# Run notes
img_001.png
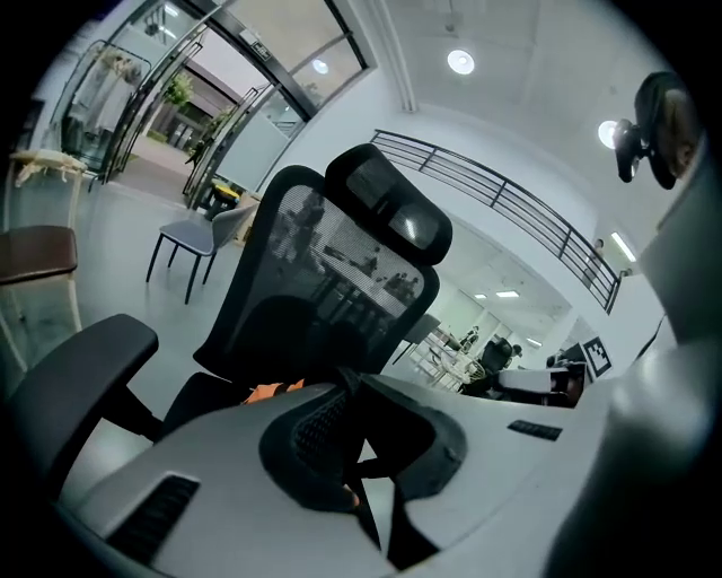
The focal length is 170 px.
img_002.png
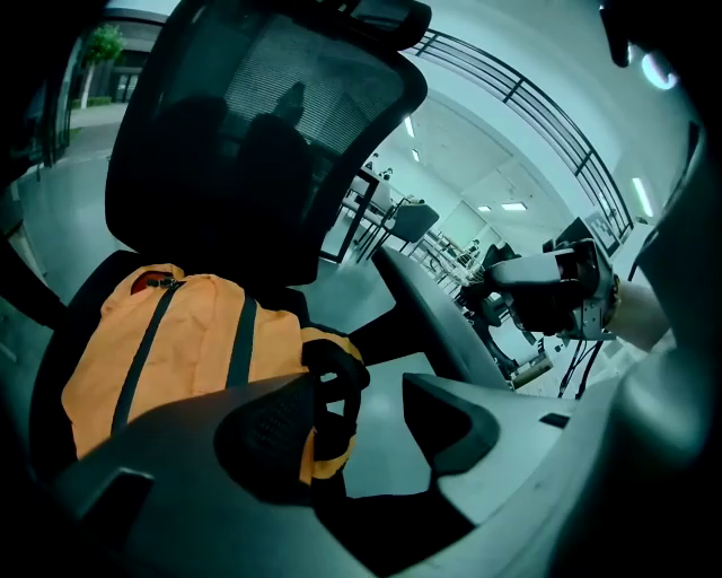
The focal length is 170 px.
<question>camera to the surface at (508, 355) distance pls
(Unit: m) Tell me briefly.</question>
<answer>1.66 m, roughly.</answer>
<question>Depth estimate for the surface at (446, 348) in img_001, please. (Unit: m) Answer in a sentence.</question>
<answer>It's roughly 2.51 m from the lens.</answer>
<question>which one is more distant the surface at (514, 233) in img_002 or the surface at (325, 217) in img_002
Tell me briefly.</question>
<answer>The surface at (514, 233) in img_002.</answer>
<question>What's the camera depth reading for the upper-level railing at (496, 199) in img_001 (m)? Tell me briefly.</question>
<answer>Roughly 2.33 m from the viewpoint.</answer>
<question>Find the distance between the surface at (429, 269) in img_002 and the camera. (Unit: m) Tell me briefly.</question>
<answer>Close to 2.72 m.</answer>
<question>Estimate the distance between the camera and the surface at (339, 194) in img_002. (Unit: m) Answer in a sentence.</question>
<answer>It's 0.29 m away.</answer>
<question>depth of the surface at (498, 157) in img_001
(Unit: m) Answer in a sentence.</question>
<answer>I'd say 2.31 m.</answer>
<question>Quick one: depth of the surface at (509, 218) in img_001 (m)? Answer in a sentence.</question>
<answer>It's roughly 2.27 m from the lens.</answer>
